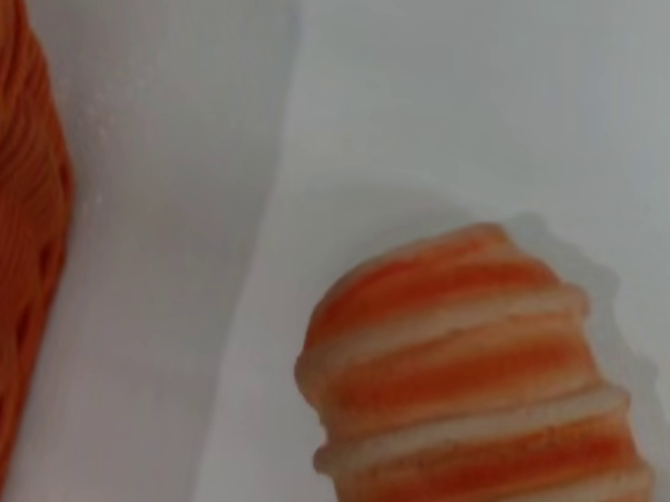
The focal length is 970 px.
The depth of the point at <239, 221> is 25.1cm.
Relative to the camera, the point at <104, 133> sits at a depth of 26.6cm.
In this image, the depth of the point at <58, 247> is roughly 25.1cm.
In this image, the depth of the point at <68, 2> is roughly 27.9cm.
